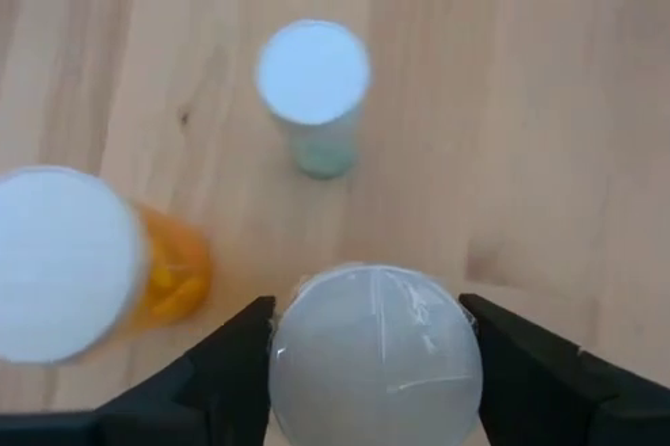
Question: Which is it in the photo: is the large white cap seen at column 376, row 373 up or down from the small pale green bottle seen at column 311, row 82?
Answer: Down.

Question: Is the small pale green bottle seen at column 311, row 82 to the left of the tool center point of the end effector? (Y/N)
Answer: Y.

